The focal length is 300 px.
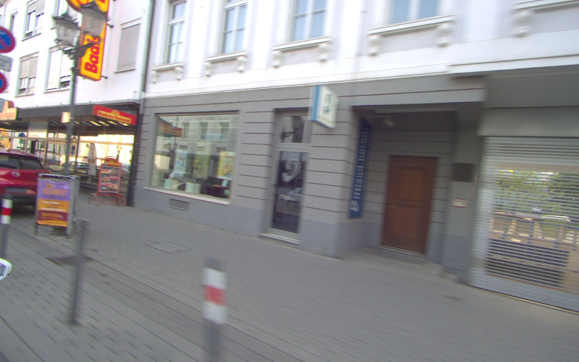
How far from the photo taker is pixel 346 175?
6.76 m

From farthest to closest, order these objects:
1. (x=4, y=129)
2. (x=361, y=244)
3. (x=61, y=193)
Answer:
(x=4, y=129)
(x=361, y=244)
(x=61, y=193)

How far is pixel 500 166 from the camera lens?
6.65 metres

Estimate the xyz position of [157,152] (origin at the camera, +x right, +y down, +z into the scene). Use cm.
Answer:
(-481, -128, 1073)

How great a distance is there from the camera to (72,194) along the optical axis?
18.8 feet

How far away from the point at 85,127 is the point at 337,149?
14.9 m

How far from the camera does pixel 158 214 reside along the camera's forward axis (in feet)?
32.7

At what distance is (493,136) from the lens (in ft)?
22.2

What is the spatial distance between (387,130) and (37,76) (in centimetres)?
1892

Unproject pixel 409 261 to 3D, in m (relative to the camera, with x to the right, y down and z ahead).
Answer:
(2.90, 1.71, 7.28)

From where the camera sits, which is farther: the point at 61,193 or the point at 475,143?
the point at 475,143

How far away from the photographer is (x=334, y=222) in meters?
6.66

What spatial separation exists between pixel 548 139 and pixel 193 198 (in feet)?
29.4

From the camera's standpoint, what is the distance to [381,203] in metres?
8.14

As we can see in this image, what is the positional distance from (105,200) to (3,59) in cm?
816

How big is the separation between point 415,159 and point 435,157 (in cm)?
49

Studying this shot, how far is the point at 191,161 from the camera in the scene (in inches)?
480

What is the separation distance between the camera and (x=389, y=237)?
8128 millimetres

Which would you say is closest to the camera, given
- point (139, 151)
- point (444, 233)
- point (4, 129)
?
point (444, 233)

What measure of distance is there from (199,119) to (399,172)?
22.1 ft

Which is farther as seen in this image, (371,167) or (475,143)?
(371,167)

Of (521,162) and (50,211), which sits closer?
(50,211)

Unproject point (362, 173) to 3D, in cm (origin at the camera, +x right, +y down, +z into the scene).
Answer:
(189, -41, 782)
